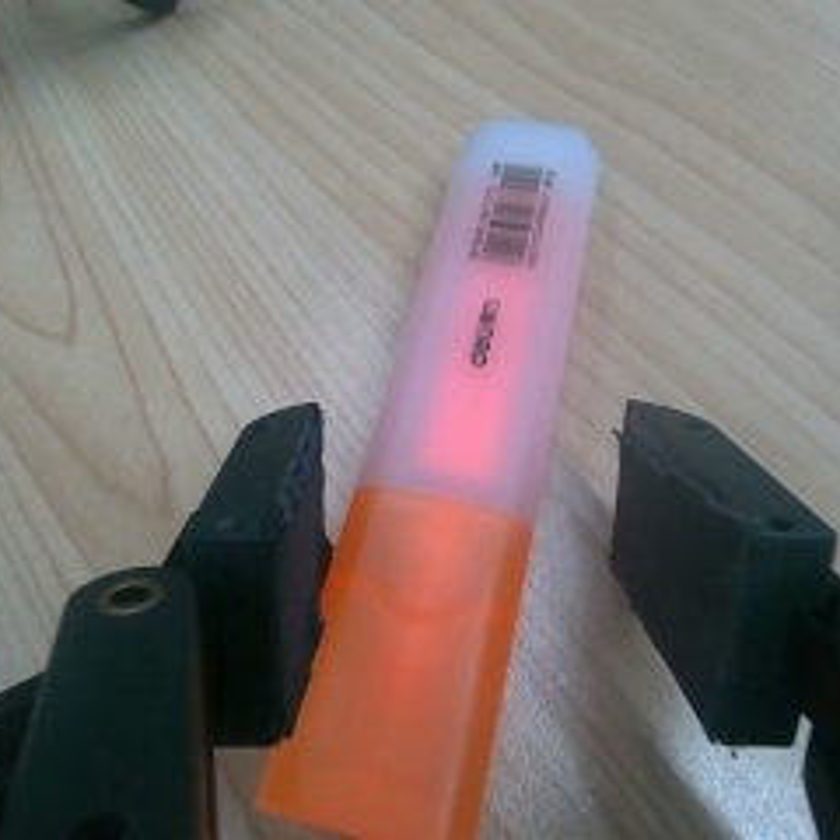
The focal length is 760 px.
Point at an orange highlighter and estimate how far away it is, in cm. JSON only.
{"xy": [376, 775], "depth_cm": 7.3}
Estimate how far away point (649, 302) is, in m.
0.134
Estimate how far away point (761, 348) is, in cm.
12.8
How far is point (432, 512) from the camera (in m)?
0.098
